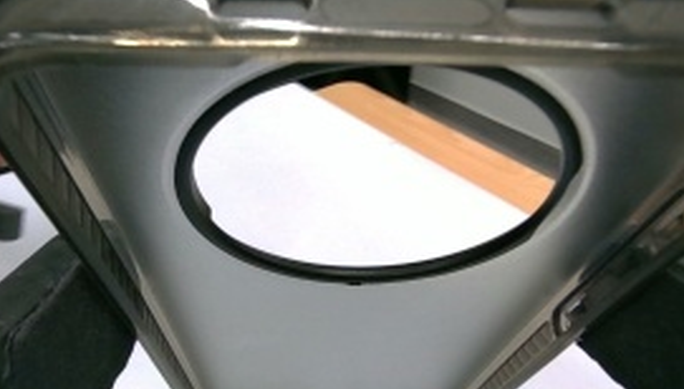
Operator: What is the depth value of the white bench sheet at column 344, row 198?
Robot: 51.9 cm
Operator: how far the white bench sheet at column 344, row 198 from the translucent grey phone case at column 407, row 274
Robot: 43.9 cm
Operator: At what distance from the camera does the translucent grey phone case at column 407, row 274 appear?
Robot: 8.1 cm
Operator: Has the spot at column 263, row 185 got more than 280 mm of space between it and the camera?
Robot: yes
